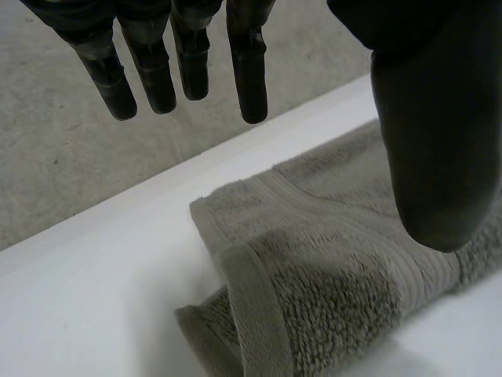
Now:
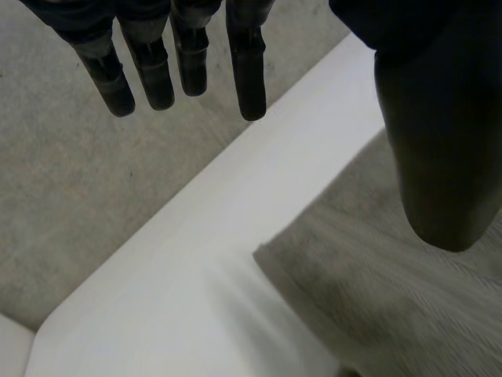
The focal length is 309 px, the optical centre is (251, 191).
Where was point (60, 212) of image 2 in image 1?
out of view
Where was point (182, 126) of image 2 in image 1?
[136, 125]
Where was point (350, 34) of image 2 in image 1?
[338, 88]
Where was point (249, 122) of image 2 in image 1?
[213, 144]
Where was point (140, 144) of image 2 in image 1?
[78, 129]
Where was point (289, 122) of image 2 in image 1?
[255, 149]
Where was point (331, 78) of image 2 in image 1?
[310, 119]
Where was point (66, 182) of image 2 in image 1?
out of view
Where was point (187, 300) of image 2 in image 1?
[38, 331]
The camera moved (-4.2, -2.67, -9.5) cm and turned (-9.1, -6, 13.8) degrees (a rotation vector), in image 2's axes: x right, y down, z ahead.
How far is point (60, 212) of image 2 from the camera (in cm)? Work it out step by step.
Same point in image 1: out of view, so can't triangulate
Estimated depth: about 61.0 cm
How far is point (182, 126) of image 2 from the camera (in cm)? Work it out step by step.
Same point in image 1: (136, 125)
Lens distortion: small
With the camera's turn undone = (136, 125) rotated by (9.1, 6, -13.8) degrees = (149, 102)
Disparity in x = 149 - 182 = -33 px
Pixels from centre = 149 - 251 = -102 px
Depth = (focal length * move right - pixels from centre * move ahead) / disparity = (309 * (-4.2) - (-102) * (-9.5)) / (-33) = (-1297.8 - 969) / (-33) = -2266.8 / (-33) = 68.7 cm
